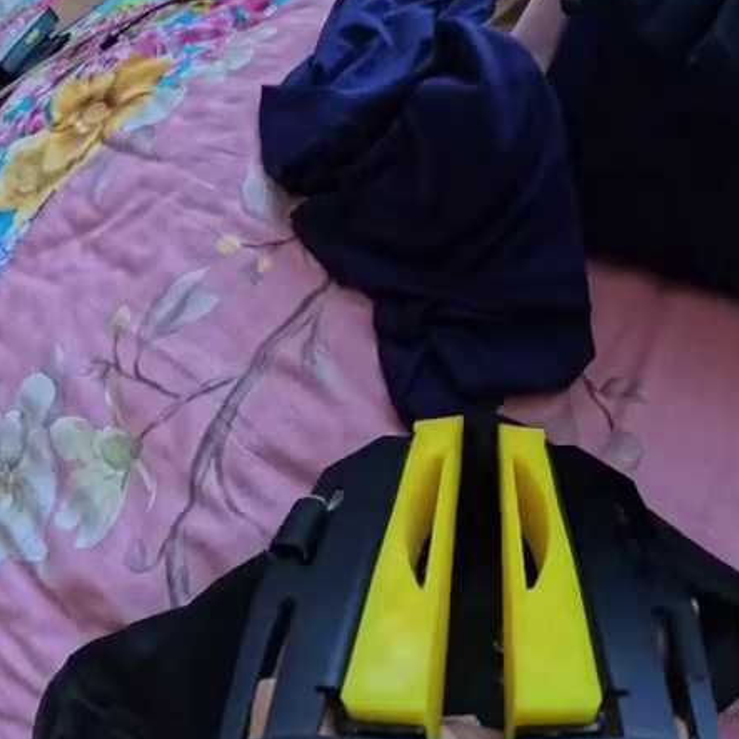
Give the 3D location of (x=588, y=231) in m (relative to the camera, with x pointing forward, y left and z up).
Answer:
(0.231, -0.115, 0.078)

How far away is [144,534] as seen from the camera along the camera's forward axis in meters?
0.221

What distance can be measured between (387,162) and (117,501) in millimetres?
222

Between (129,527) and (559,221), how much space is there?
263mm

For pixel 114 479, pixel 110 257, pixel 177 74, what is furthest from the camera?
pixel 177 74

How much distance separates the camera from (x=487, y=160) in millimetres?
199

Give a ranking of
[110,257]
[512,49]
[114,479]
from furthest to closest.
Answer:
[110,257]
[114,479]
[512,49]

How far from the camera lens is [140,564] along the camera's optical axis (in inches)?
8.51

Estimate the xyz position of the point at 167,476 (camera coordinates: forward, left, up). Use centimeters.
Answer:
(23.0, 10.5, -5.1)

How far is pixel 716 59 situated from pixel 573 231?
0.111 m

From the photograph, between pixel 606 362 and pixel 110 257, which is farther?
pixel 110 257

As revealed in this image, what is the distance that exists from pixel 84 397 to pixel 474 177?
0.248 m

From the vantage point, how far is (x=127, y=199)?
1.110 ft

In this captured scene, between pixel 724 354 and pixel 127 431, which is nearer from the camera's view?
pixel 724 354

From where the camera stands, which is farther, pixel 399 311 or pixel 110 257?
pixel 110 257

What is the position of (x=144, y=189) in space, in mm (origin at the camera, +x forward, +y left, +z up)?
(337, 178, 138)

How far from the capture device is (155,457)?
0.235m

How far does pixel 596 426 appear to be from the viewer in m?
0.201

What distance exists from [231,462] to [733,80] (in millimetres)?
296

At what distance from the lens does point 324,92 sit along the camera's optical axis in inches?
11.53

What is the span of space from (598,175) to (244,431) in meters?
0.219

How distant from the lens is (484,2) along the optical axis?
30.9cm

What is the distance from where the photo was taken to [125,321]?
0.278m
